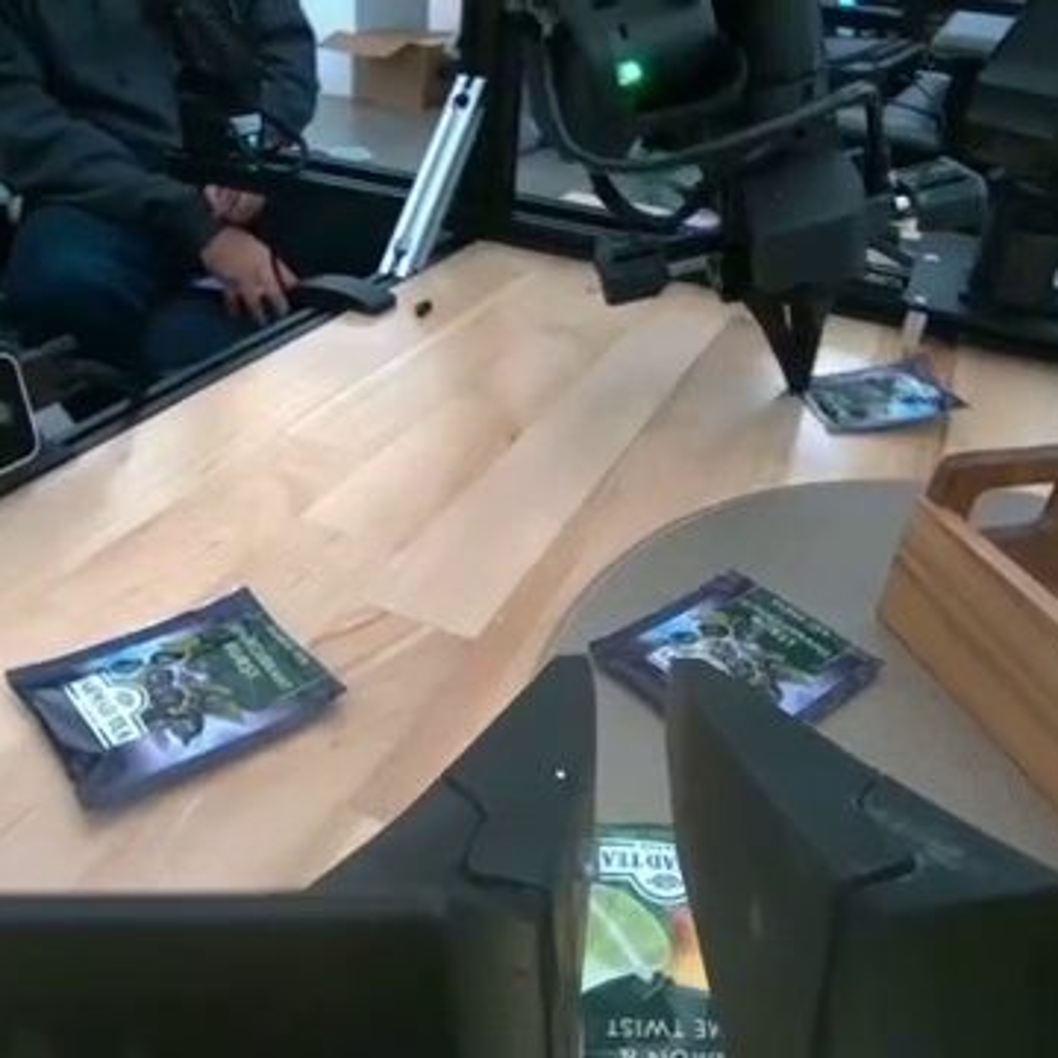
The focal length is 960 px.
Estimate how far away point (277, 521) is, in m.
0.362
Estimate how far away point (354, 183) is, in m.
0.723
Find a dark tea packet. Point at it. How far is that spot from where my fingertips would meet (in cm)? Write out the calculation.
Where the fingertips would meet: pixel (642, 697), depth ≈ 10.9 cm
Dark tea packet: pixel (163, 700), depth ≈ 26.9 cm
Ahead = object depth - fingertip depth = 26.9 - 10.9 = 16.0 cm
Right of the fingertips ≈ -12.0 cm
Down from the fingertips ≈ 2.8 cm
Straight-line distance = √(ahead² + right² + down²) = √(16.0² + (-12.0)² + 2.8²) = 20.2 cm
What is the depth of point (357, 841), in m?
0.242
